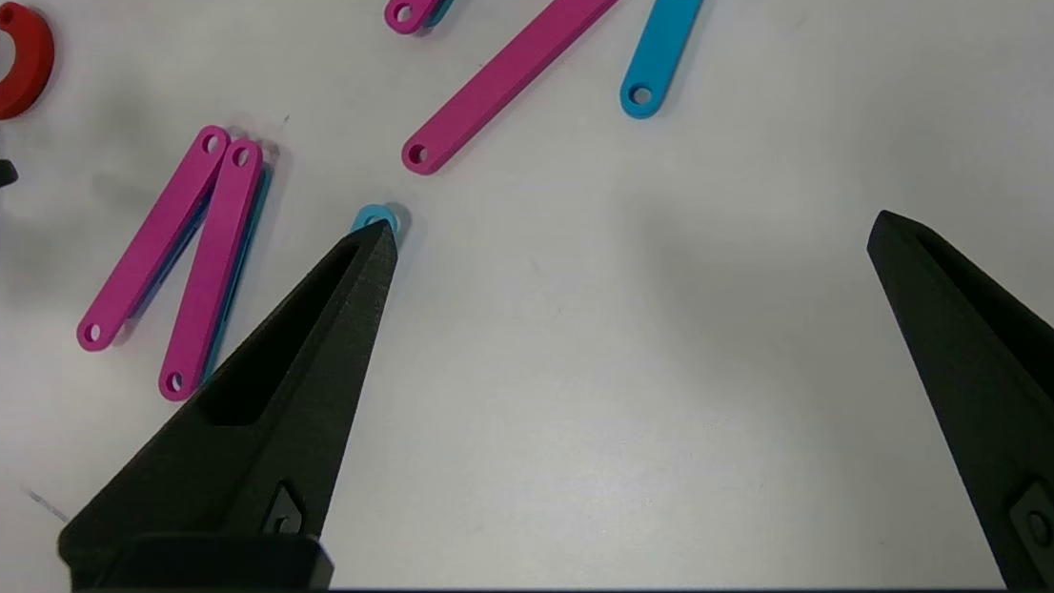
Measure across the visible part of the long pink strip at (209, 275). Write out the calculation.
Actual size ≈ 12.8 cm
Edges: (174, 400), (249, 140)
Size in the image = √((249 − 174)² + (400 − 140)²) = 271 px
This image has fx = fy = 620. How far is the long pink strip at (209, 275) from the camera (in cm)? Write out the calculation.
Distance = focal length × actual size ÷ size in the image = 620 × 12.8 ÷ 271 = 29.3 cm
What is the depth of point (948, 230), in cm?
23.4
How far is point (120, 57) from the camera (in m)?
0.34
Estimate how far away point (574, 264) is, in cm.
26.5
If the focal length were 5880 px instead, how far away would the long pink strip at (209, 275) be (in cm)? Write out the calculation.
Distance = focal length × actual size ÷ size in the image = 5880 × 12.8 ÷ 271 = 277.7 cm
